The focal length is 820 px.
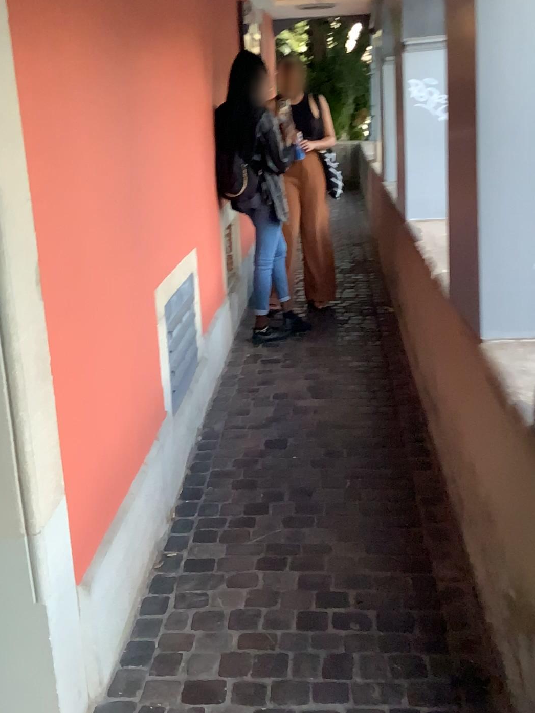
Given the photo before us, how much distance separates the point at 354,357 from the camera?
435 centimetres

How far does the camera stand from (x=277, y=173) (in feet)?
14.7

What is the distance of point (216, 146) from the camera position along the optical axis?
4195 millimetres

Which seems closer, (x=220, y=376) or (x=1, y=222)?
(x=1, y=222)

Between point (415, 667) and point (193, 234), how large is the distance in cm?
204

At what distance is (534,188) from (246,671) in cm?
140

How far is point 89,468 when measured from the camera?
2.03 m

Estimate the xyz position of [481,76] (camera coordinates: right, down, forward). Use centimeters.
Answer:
(55, -72, 205)

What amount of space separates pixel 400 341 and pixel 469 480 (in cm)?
200

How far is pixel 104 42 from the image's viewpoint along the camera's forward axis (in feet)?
6.92

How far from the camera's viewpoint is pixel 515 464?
1762 mm

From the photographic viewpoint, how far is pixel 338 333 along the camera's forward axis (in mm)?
4733

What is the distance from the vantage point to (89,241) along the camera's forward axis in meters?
2.01

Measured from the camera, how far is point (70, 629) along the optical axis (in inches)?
71.8

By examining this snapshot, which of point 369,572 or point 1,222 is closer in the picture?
point 1,222

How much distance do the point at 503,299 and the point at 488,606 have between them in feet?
2.64

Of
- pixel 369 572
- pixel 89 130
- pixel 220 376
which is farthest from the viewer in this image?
pixel 220 376

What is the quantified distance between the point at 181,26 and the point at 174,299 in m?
1.12

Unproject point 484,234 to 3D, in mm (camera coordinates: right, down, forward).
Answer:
(609, -342, 2260)

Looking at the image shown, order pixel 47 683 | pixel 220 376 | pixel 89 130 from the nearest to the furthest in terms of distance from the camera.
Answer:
1. pixel 47 683
2. pixel 89 130
3. pixel 220 376

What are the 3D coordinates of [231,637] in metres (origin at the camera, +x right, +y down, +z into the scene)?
(-0.10, 0.74, 2.22)

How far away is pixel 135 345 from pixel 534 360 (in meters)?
1.17

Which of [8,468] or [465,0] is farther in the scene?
[465,0]
